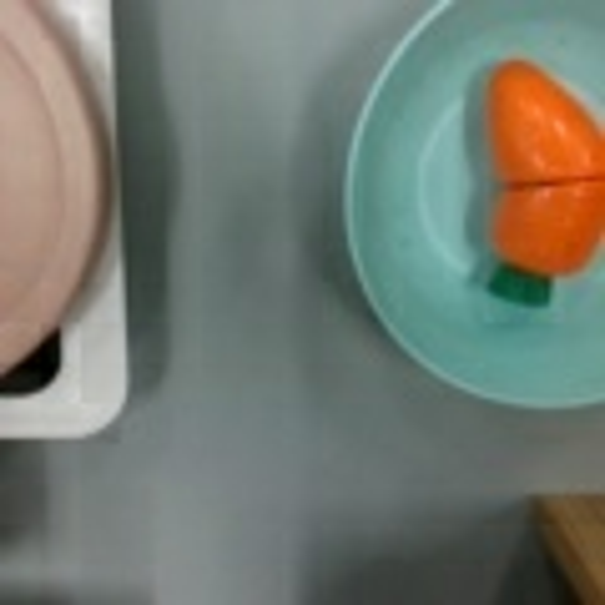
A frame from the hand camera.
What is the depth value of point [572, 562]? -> 259 mm.
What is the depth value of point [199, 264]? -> 268 mm.
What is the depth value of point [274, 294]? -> 271 mm.
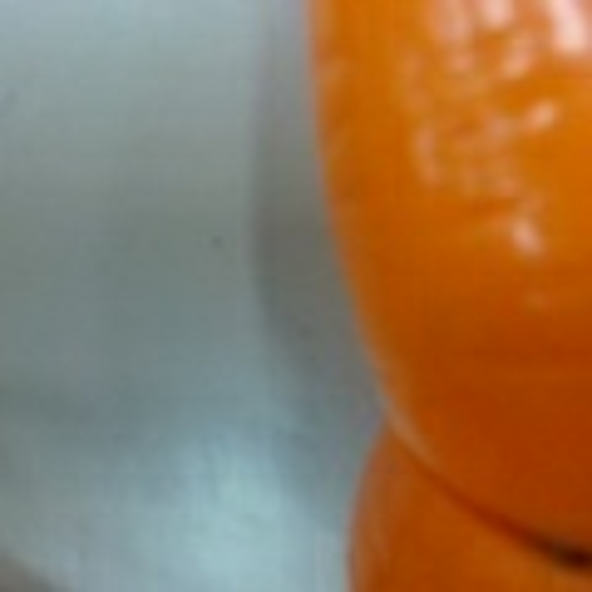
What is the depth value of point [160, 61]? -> 60 mm.
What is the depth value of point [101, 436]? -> 76 mm.
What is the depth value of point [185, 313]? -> 69 mm.
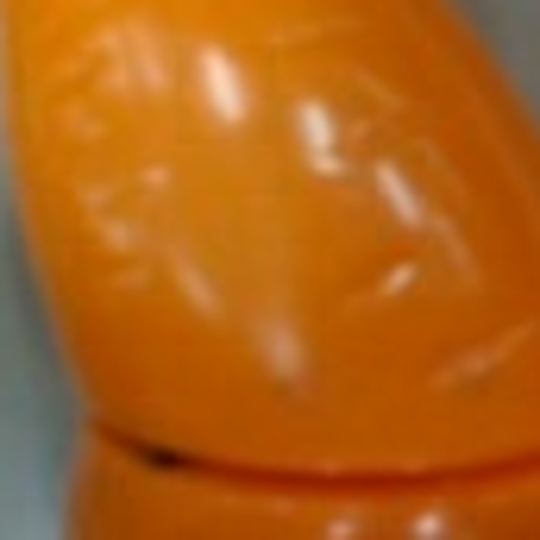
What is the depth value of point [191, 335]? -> 49 mm.
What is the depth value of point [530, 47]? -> 74 mm.
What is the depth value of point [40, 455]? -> 87 mm.
